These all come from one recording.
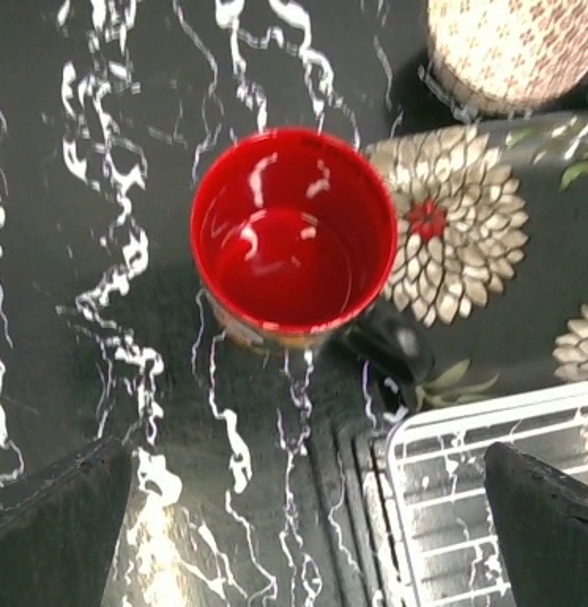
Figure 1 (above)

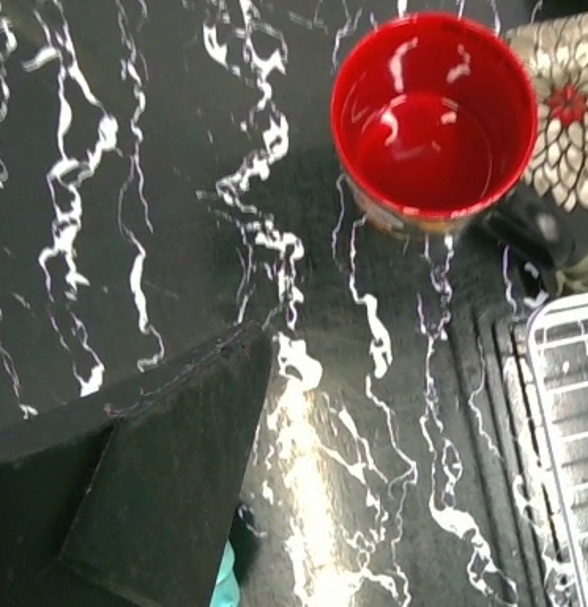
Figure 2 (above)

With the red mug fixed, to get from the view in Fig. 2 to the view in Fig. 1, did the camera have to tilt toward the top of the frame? yes
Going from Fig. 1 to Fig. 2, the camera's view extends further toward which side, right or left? left
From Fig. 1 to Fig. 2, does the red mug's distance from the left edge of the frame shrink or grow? grow
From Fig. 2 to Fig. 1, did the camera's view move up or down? up
